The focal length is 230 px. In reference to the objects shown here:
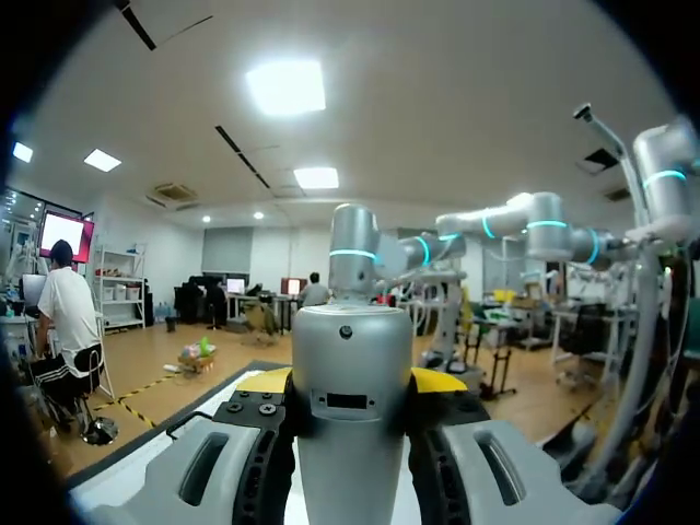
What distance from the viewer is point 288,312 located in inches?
186.20

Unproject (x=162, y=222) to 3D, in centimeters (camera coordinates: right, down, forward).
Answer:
(-434.7, -108.7, 377.4)

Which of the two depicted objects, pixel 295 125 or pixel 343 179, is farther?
pixel 343 179

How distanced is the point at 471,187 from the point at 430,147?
1293 millimetres

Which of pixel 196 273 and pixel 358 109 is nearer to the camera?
pixel 358 109

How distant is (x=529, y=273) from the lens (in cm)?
359.4

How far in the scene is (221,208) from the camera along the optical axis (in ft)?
13.08

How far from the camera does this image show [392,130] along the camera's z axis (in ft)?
6.79

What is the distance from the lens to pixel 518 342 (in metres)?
3.16

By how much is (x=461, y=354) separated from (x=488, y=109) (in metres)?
2.80

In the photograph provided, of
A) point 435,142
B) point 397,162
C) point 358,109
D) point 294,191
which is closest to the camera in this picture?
point 358,109

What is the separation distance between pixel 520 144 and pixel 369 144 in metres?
1.77

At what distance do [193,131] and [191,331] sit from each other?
3.55 meters

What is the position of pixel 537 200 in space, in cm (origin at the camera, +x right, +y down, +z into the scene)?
(47.2, -18.3, 44.5)

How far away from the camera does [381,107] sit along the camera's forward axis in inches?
67.94

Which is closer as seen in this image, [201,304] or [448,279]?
[448,279]

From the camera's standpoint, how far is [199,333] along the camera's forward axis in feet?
11.89

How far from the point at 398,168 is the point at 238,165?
2189 millimetres

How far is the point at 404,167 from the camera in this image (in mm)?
2846

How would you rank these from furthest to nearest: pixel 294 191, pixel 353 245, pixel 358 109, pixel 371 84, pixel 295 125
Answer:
pixel 294 191 → pixel 295 125 → pixel 358 109 → pixel 371 84 → pixel 353 245

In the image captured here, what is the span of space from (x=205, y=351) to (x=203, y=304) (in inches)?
113.94

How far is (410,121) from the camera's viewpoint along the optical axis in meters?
1.90

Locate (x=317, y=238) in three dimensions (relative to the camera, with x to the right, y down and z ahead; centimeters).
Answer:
(-84.5, -70.6, 505.6)
